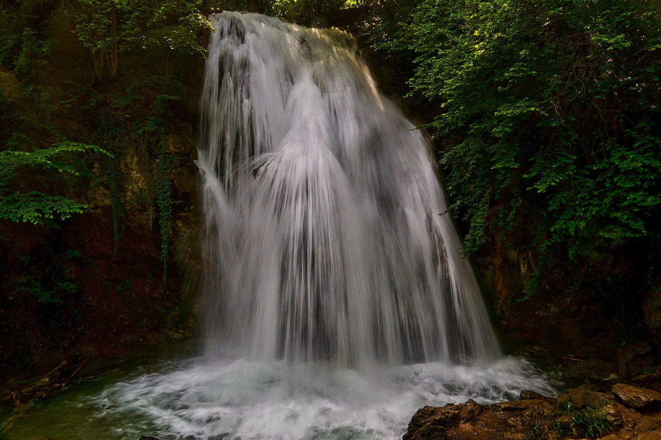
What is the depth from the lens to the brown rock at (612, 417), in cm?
400.0
